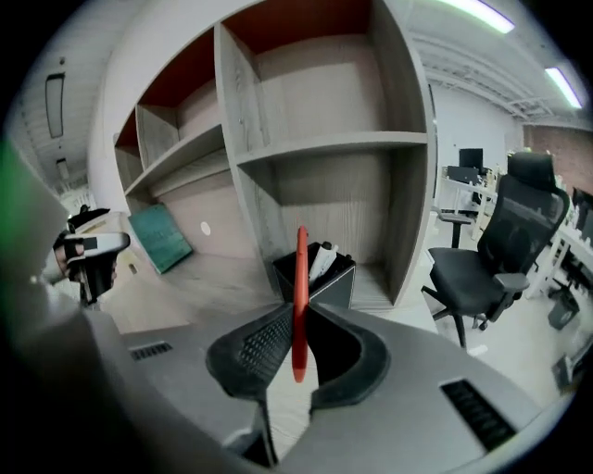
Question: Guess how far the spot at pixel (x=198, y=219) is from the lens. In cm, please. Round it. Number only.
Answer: 43

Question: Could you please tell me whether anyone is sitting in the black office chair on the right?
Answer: No, the office chair is empty.

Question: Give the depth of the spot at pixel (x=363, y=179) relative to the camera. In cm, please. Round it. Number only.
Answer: 26

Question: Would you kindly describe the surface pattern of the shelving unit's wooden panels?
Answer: The panels have a pale greyish wood-grain pattern.

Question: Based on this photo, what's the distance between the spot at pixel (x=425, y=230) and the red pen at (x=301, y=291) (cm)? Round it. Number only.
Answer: 18

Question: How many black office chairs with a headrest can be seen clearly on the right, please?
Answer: There is one black office chair with a headrest.

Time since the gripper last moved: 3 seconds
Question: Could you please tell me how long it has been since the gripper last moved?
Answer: 3 seconds

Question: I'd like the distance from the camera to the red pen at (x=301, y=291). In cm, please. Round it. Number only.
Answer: 11

